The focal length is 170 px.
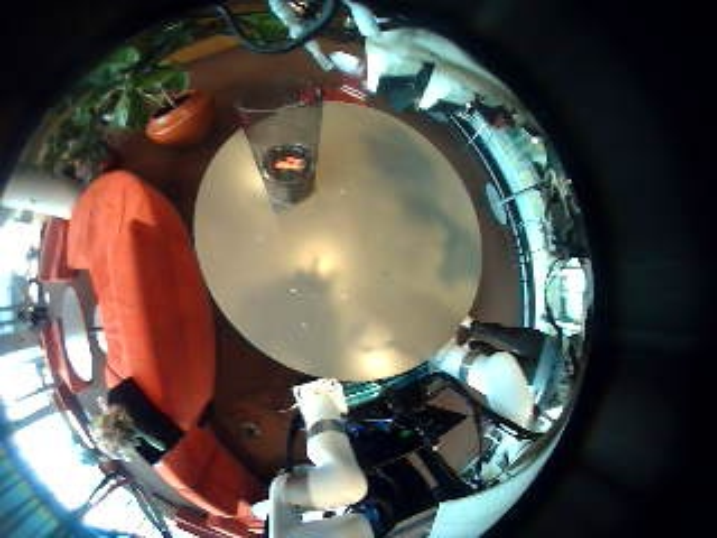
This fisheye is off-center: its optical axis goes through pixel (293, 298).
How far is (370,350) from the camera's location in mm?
377

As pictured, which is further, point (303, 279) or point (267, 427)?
point (267, 427)

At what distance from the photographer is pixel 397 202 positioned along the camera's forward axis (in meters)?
0.356

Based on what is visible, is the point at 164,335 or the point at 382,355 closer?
the point at 382,355

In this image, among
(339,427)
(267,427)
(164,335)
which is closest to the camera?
(339,427)

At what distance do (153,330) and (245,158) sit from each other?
707 mm

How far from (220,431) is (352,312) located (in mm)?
1617

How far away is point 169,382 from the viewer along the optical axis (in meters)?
0.587

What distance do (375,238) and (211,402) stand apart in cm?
154.6

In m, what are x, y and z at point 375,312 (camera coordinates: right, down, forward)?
(0.197, 0.035, 0.373)

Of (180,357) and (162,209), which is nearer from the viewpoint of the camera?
(180,357)

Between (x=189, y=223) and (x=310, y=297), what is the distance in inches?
50.97

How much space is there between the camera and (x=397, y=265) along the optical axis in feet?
1.202

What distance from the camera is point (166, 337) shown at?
24.30 inches

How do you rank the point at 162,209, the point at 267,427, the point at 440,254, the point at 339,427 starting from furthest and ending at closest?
the point at 267,427 > the point at 162,209 > the point at 440,254 > the point at 339,427

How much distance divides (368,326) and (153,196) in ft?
4.492

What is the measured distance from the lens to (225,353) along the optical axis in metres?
1.130

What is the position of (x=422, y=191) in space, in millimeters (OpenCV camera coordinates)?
(373, -307, 350)

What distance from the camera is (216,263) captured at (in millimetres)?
378

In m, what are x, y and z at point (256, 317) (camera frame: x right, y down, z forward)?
(-0.083, 0.044, 0.381)

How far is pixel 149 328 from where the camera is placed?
53.9cm

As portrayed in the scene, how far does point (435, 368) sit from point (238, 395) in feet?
4.150

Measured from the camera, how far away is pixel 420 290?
0.367 meters
